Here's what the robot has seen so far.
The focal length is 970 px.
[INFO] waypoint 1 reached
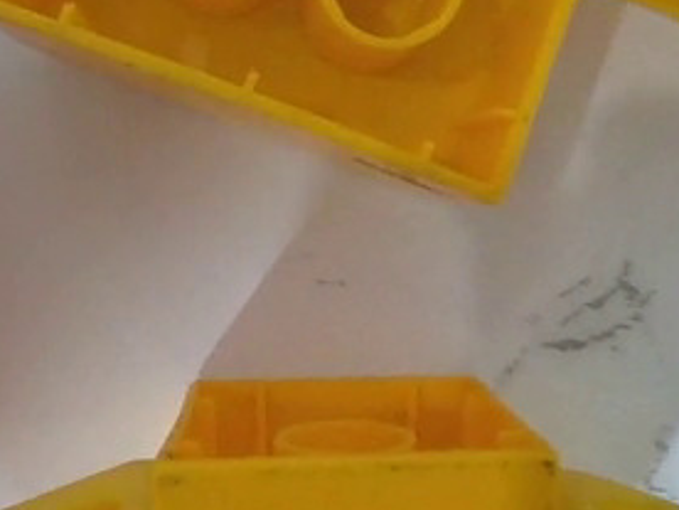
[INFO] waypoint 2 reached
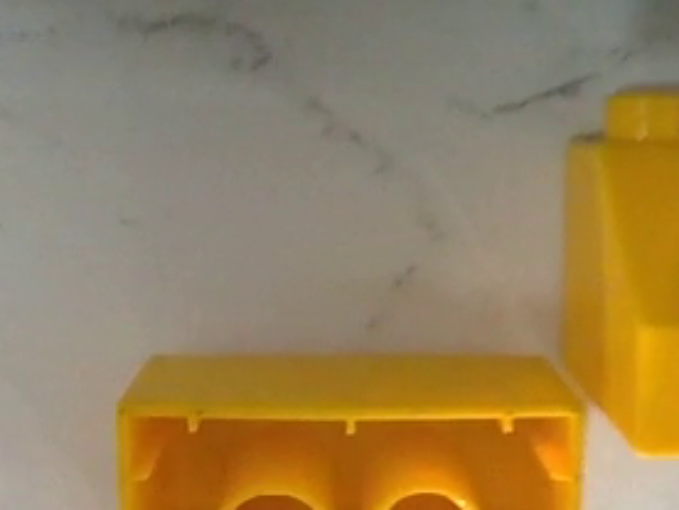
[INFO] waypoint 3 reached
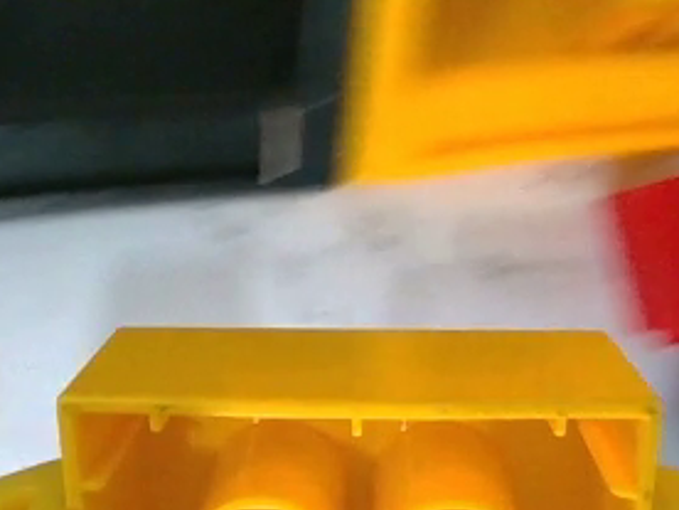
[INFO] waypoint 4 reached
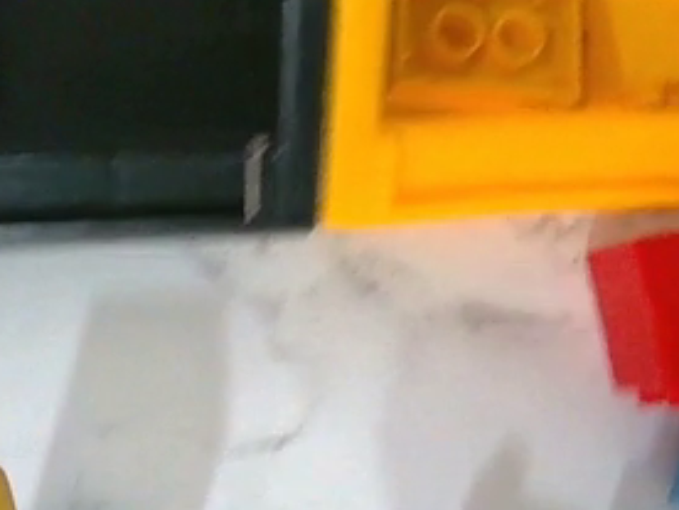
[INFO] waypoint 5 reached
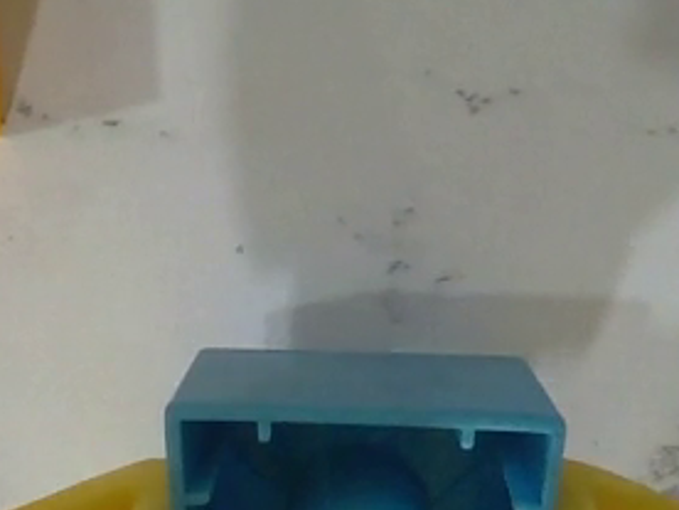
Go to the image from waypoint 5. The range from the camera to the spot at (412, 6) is 99 mm.
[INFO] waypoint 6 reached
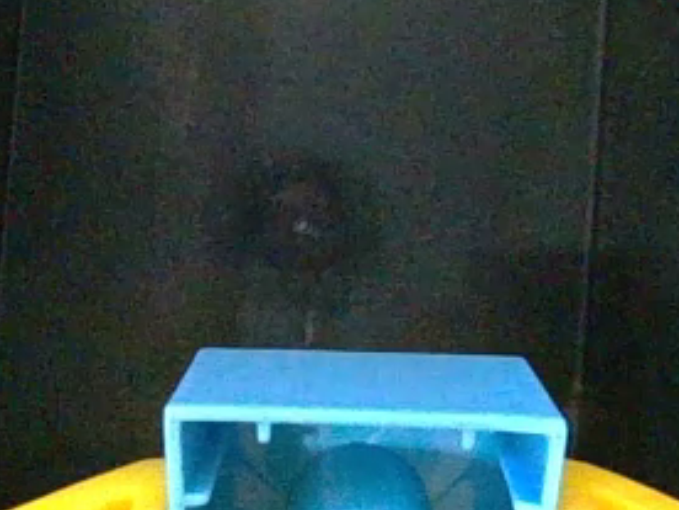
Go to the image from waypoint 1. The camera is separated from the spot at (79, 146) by 101 mm.
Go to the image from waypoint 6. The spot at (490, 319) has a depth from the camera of 162 mm.
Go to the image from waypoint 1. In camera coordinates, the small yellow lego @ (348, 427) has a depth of 95 mm.
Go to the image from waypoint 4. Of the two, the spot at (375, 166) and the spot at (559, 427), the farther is the spot at (559, 427).
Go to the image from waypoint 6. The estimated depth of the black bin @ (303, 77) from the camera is 160 mm.
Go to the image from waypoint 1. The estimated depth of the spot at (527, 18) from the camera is 88 mm.
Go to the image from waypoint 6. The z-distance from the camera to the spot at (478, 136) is 162 mm.
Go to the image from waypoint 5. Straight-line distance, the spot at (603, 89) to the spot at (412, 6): 22 mm.
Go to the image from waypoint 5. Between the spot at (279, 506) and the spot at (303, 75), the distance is 43 mm.
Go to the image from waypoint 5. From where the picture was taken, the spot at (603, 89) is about 101 mm away.
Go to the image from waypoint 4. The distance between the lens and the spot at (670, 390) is 233 mm.
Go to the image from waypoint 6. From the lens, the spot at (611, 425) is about 149 mm away.
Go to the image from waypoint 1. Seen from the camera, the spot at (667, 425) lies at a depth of 111 mm.
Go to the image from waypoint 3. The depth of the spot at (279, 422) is 87 mm.
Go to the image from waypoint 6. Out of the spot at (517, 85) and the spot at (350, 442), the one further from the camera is the spot at (517, 85).
